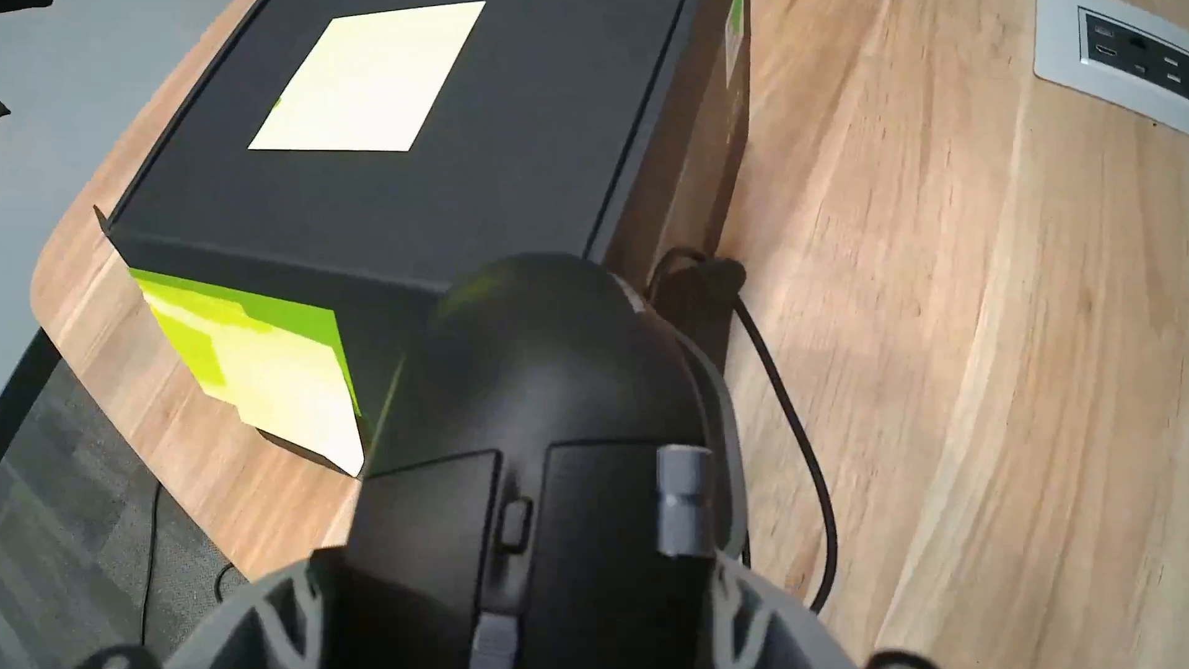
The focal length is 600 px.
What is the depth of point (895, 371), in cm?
26.6
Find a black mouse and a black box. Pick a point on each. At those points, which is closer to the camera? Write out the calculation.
Black mouse: pixel (525, 573), depth: about 9.3 cm
Black box: pixel (586, 129), depth: about 17.5 cm
Depths: 9.3 < 17.5
Closer: black mouse
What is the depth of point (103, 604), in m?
1.328
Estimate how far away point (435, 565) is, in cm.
9.7
